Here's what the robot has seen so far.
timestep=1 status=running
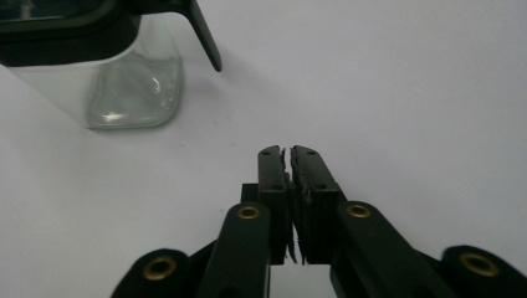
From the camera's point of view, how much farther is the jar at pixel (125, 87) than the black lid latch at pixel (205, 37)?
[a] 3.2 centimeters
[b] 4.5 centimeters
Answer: b
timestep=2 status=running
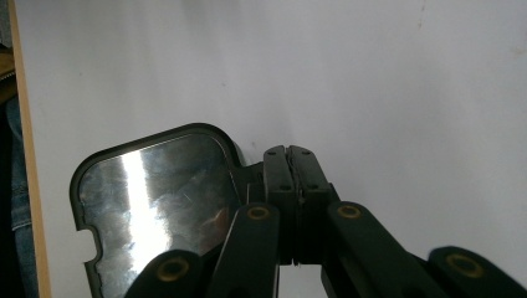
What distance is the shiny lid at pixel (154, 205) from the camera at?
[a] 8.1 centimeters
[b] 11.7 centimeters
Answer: b
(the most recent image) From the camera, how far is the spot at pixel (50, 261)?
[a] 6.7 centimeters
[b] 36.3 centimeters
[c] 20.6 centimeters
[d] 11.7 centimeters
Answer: c
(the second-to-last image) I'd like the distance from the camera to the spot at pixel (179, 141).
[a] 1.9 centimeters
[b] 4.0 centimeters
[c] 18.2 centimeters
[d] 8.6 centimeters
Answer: c
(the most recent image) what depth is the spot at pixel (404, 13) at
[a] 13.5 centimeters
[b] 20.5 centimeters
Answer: b
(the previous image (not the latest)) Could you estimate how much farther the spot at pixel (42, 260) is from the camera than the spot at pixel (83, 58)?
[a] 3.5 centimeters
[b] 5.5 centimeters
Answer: a
